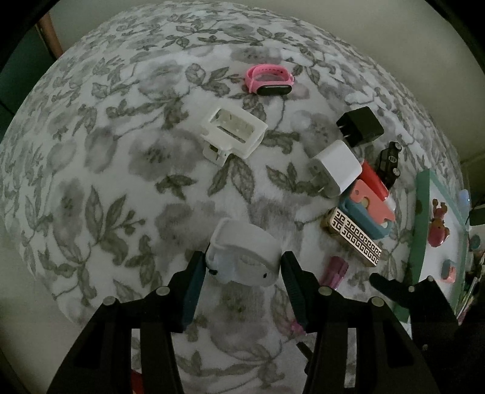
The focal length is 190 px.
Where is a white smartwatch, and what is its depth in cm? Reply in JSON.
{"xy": [242, 258], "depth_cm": 12.0}
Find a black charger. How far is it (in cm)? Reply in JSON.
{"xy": [361, 126], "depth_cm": 16.8}
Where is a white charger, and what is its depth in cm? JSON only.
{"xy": [336, 170], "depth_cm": 15.1}
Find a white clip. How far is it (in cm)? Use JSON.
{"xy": [233, 130], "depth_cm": 16.7}
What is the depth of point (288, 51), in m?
0.20
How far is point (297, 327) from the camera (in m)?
0.15
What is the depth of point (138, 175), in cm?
15.5
